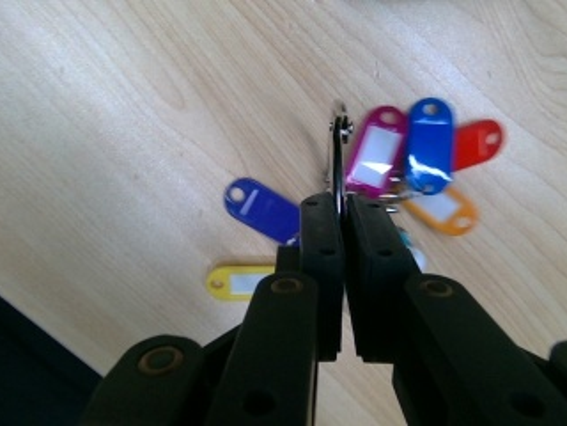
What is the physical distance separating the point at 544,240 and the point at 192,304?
0.199 metres

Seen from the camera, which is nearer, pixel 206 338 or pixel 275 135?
pixel 275 135

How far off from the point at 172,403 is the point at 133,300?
0.172 m

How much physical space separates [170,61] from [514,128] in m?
0.172

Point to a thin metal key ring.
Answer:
(339, 141)

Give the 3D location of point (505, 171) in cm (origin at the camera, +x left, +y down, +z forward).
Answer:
(-11.8, -2.2, 19.6)

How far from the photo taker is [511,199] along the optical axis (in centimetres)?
20.0

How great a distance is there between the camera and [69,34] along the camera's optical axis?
0.569 feet

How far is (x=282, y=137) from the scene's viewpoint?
0.188 meters

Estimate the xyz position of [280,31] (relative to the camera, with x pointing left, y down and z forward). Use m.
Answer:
(0.001, -0.083, 0.175)

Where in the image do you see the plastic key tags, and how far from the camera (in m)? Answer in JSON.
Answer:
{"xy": [429, 148], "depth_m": 0.180}

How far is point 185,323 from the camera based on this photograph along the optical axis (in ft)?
0.696

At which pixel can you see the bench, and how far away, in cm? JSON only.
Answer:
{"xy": [110, 107], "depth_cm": 18.2}

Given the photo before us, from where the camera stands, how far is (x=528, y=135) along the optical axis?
0.191m

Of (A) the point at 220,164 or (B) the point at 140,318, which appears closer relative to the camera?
(A) the point at 220,164

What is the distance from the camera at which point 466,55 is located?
0.180 meters

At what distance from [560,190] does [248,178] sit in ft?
0.552

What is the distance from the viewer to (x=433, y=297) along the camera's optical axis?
68 mm

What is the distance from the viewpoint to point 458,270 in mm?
210
